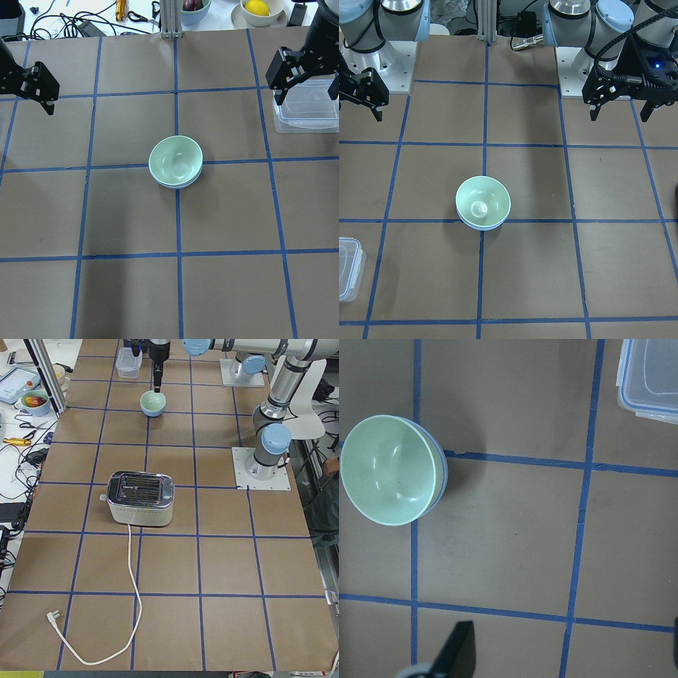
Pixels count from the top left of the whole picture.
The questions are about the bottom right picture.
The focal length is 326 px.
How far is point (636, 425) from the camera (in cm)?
44.9
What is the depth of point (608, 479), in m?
0.47
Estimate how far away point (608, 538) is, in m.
0.48
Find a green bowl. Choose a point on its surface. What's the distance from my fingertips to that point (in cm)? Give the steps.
Where the fingertips would meet: pixel (573, 628), depth ≈ 16.0 cm
Green bowl: pixel (388, 470), depth ≈ 47.1 cm
Ahead = object depth - fingertip depth = 47.1 - 16.0 = 31.1 cm
Right of the fingertips ≈ -24.6 cm
Down from the fingertips ≈ -11.2 cm
Total distance = √(ahead² + right² + down²) = √(31.1² + (-24.6)² + (-11.2)²) = 41.2 cm
